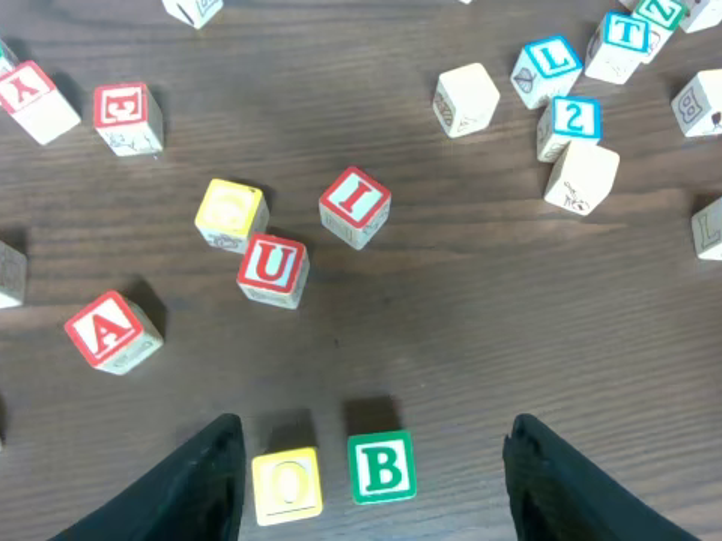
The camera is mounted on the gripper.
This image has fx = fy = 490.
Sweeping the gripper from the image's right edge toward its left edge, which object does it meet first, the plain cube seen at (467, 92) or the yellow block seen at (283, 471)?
the plain cube
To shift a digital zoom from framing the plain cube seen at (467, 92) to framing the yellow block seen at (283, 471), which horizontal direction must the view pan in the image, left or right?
left
